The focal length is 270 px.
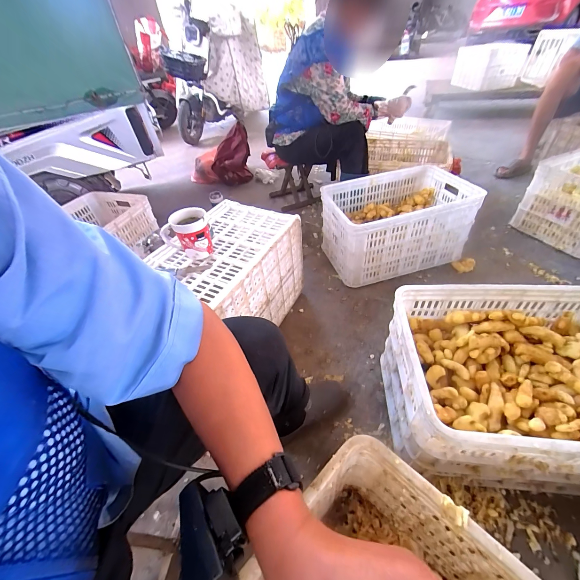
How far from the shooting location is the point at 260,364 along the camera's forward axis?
36.5 cm

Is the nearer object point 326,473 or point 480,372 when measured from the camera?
point 326,473

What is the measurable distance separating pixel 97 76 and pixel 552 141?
2350 mm

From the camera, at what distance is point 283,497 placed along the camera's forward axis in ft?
0.65

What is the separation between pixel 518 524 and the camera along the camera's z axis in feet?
1.84

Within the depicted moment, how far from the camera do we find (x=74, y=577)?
20.4 centimetres

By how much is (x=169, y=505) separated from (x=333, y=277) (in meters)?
0.90

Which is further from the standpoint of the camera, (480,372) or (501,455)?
(480,372)

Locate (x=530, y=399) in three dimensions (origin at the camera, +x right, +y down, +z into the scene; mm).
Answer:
(482, 219, 542)

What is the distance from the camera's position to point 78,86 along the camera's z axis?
1047mm

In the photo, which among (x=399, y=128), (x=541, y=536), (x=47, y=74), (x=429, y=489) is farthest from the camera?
(x=399, y=128)

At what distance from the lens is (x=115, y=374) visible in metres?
0.21

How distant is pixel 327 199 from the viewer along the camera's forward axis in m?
1.07

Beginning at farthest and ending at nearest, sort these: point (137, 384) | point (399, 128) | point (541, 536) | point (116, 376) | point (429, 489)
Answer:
point (399, 128) > point (541, 536) > point (429, 489) > point (137, 384) > point (116, 376)

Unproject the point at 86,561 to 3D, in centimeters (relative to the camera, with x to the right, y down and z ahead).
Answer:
(-16.3, 21.7, 21.7)

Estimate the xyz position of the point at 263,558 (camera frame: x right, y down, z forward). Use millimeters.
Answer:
(-17, 173, 175)

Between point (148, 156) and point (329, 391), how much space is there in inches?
55.88

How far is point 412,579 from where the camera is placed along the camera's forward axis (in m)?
0.15

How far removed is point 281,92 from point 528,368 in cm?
141.5

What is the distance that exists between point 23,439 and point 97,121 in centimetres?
142.6

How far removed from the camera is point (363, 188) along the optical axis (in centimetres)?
117.7

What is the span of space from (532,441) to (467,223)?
83.6cm

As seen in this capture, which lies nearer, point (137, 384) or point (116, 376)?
point (116, 376)
